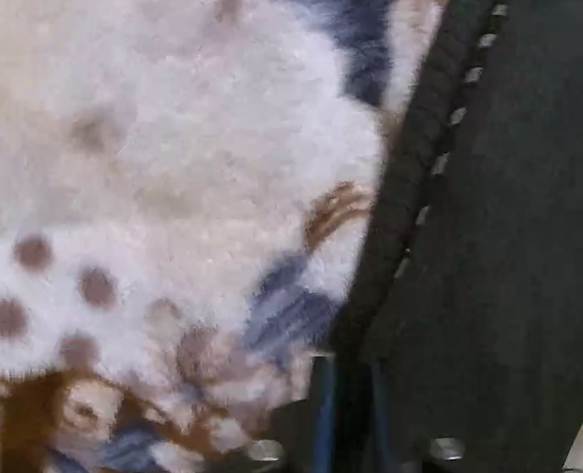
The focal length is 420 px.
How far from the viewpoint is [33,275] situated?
8.5 centimetres

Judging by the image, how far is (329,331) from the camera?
12.6 cm

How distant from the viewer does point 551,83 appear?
164 millimetres

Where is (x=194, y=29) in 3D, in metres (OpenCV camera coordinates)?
(-0.028, -0.056, 0.102)

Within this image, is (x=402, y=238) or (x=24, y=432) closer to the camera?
(x=24, y=432)

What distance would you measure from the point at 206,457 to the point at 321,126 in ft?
0.34

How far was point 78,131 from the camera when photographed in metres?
0.09

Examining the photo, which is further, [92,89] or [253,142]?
[253,142]

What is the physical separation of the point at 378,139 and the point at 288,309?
6.1cm

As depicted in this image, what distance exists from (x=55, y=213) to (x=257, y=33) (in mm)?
73

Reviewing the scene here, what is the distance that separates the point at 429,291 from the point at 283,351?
0.06 meters

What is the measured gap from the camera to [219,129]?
0.354ft

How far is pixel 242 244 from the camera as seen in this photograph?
11.3 cm

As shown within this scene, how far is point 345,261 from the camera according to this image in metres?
0.13

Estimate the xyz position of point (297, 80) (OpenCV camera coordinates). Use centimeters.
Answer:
(0.1, -4.6, 11.7)

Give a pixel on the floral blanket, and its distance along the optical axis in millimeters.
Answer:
(107, 68), 92 millimeters

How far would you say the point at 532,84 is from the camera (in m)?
0.16

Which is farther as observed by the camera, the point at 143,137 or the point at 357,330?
the point at 357,330

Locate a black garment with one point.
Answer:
(536, 149)
